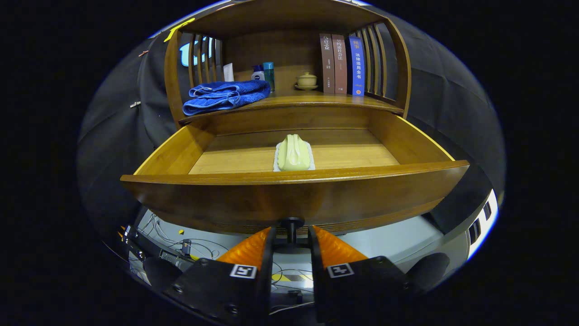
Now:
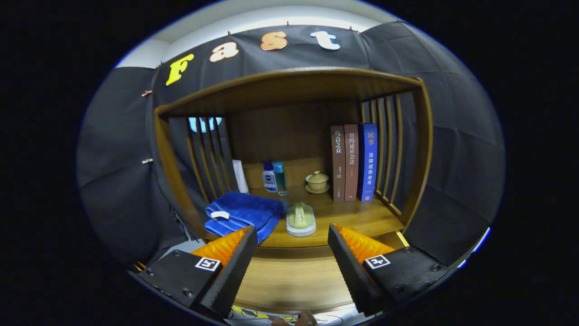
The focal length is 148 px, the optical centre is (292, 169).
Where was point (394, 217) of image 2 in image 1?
[389, 104]
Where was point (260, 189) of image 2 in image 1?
hidden
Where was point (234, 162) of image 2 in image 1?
[225, 67]
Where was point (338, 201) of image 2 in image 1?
[328, 91]
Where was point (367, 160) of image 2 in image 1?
[354, 58]
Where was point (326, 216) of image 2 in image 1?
[316, 97]
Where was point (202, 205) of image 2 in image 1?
hidden
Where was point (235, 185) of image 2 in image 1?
hidden
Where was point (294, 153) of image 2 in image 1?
[285, 61]
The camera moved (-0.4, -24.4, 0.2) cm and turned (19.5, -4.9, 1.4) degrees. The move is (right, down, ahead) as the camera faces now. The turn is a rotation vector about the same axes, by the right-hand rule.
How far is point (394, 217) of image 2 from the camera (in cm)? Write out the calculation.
In image 1: (389, 104)
Lens distortion: too large to triangulate
Depth by eye ≈ 31.5 cm
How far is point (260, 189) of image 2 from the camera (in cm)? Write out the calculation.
In image 1: hidden, so can't triangulate
Depth by eye ≈ 61.6 cm
